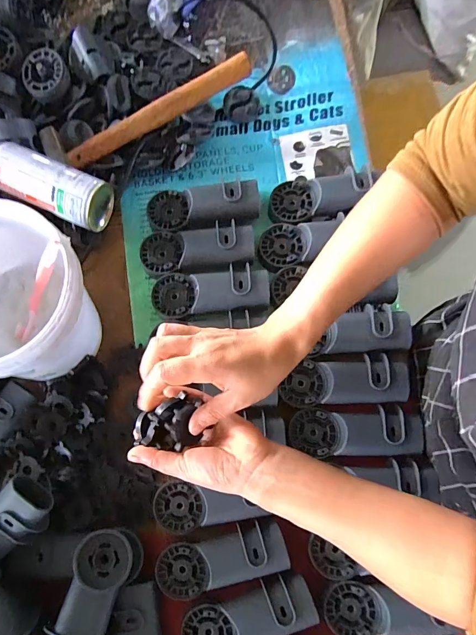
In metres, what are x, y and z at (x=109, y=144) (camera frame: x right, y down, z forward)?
(-0.196, -0.246, 0.558)

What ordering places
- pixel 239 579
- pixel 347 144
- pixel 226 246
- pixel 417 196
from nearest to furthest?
pixel 417 196
pixel 239 579
pixel 226 246
pixel 347 144

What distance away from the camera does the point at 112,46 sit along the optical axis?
0.634 meters

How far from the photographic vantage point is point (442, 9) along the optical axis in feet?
5.675

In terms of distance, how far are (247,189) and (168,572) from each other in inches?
20.83

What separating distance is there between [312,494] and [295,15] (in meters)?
0.781

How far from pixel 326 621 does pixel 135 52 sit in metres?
0.880

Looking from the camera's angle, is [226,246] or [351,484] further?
[226,246]

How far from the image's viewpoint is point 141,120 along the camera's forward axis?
554mm

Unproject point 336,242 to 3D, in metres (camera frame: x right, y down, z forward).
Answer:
(0.083, -0.060, 0.350)

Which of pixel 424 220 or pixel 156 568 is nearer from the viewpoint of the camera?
pixel 424 220

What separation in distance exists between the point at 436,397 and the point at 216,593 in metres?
0.342

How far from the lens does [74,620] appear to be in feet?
1.036

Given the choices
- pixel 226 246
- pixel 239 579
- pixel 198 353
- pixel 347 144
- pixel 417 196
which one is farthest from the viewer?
pixel 347 144

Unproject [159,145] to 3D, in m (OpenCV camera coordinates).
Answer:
(-0.128, -0.254, 0.593)

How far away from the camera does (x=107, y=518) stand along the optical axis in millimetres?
397

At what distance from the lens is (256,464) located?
0.929 ft

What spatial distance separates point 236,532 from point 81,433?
0.775 ft

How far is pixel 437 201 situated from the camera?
328 mm

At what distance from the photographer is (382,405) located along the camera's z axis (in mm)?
476

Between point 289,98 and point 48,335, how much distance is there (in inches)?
21.84

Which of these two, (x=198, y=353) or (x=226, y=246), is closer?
(x=198, y=353)

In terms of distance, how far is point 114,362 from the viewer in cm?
47.8
